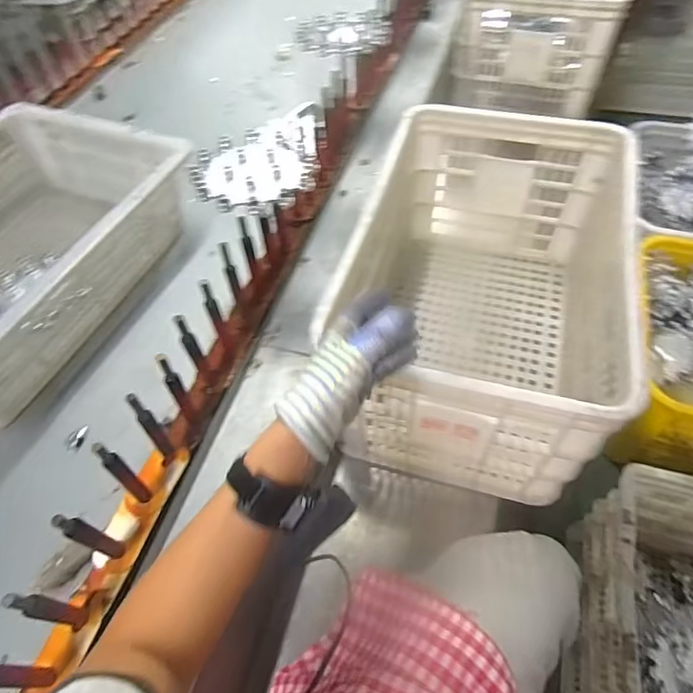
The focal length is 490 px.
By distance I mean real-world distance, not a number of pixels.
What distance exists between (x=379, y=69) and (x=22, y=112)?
2.244 ft

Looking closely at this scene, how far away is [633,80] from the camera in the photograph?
2.15m

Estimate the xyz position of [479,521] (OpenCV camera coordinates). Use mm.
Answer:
(186, 245, 685)

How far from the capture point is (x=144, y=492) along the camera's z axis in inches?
19.96

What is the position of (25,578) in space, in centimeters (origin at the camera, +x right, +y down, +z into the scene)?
(-36.3, 26.2, 55.3)

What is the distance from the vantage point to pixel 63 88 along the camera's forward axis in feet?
3.48

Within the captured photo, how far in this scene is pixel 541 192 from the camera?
858 millimetres

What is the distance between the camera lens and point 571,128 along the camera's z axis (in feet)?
2.52

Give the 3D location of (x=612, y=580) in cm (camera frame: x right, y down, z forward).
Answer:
(50.0, 44.0, 92.0)

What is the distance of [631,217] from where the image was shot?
2.078 ft

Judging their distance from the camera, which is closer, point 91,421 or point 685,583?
point 91,421

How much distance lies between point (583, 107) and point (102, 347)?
46.12 inches

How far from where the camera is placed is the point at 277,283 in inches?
28.39

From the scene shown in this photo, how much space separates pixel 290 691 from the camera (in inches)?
21.98

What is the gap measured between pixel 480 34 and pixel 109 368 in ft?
3.55

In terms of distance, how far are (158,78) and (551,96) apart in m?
0.93

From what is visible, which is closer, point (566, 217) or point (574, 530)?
point (566, 217)

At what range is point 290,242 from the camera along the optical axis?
750 millimetres

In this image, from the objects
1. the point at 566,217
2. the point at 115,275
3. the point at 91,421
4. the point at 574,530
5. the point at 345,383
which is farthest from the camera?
the point at 574,530

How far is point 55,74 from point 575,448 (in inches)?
48.60

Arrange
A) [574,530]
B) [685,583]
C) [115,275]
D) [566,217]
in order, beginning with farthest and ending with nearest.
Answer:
[574,530] → [685,583] → [566,217] → [115,275]

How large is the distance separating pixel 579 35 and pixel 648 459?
100.0 centimetres
